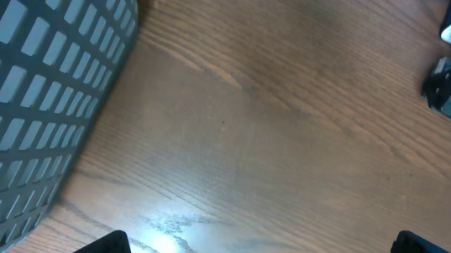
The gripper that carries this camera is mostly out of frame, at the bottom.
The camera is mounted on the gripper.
I'm trying to aim at the grey slatted basket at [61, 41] — tell me the sideways and up/down shift.
A: 15.6 centimetres right, 5.7 centimetres up B: 15.6 centimetres left, 5.7 centimetres down C: 15.6 centimetres left, 5.7 centimetres up D: 15.6 centimetres right, 5.7 centimetres down
Answer:
C
What is the distance between the camera and the grey slatted basket?
A: 12.4 centimetres B: 36.9 centimetres C: 21.4 centimetres
Answer:
C
